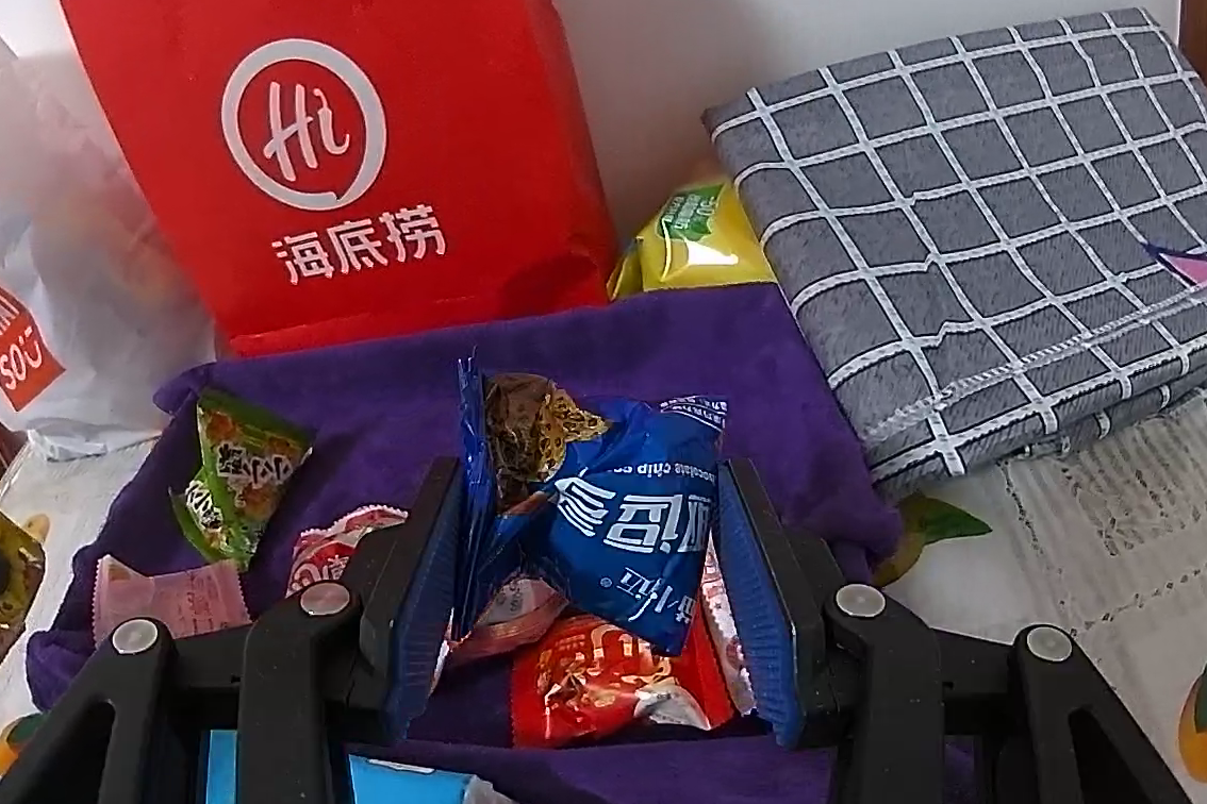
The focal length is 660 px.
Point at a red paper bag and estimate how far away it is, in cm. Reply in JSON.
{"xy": [328, 66], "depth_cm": 24.7}
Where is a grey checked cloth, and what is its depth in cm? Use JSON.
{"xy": [1026, 239], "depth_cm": 26.1}
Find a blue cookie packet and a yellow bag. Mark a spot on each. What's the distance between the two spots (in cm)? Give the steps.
Blue cookie packet: at (612, 526), depth ≈ 10.3 cm
Yellow bag: at (700, 239), depth ≈ 31.5 cm
Offset across the image ≈ 8.5 cm
Depth offset = 31.5 - 10.3 = 21.2 cm
Total distance = √(offset across the image² + depth offset²) = √(8.5² + 21.2²) = 22.8 cm
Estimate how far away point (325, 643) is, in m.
0.07
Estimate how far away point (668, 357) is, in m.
0.30
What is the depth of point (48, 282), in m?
0.28
